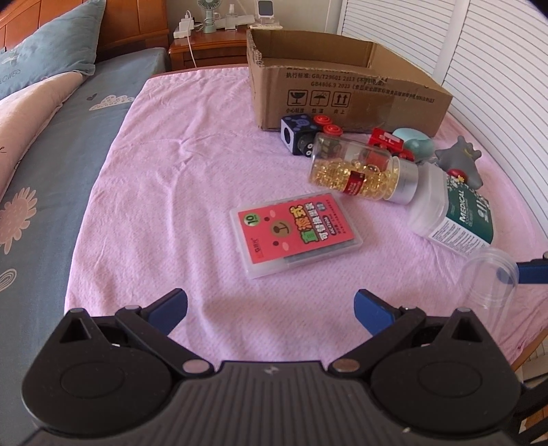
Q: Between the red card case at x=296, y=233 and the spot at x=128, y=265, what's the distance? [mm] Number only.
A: 127
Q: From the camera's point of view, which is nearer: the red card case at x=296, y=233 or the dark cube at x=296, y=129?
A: red card case
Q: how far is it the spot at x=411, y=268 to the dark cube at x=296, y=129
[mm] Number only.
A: 158
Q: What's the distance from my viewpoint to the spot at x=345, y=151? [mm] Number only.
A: 189
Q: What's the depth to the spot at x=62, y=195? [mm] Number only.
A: 309
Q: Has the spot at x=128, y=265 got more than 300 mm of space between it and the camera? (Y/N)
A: N
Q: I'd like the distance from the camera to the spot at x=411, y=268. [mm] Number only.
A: 178
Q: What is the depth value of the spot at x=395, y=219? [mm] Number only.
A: 206
